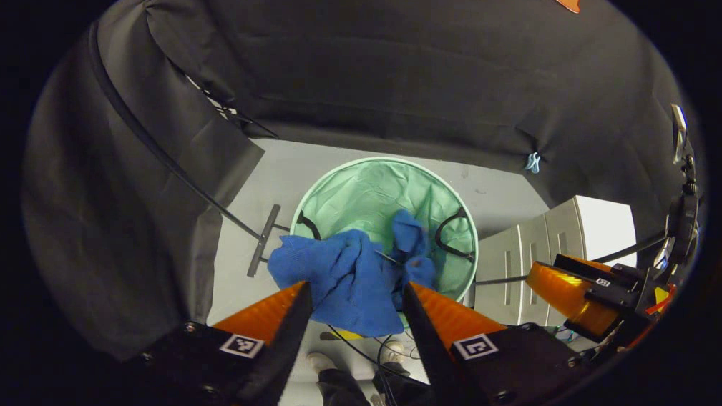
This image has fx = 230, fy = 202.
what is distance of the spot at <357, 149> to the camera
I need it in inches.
40.6
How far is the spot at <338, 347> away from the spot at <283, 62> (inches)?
39.8
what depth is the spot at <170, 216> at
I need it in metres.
0.597
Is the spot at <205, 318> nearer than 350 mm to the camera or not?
no
